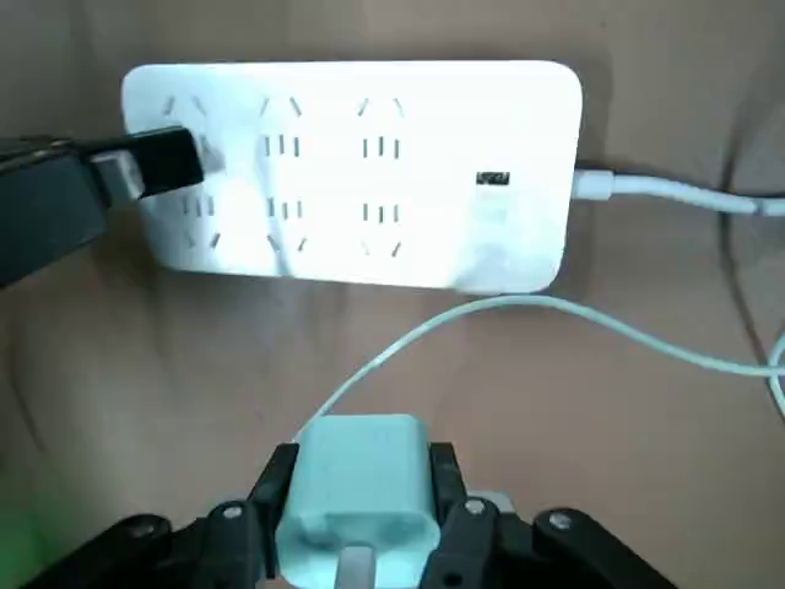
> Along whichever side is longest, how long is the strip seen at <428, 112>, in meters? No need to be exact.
0.16 meters
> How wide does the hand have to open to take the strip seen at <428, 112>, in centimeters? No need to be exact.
9 centimeters
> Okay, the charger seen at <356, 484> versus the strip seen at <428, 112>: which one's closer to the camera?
The charger
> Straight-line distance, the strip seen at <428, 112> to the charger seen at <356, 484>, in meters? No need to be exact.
0.13 meters
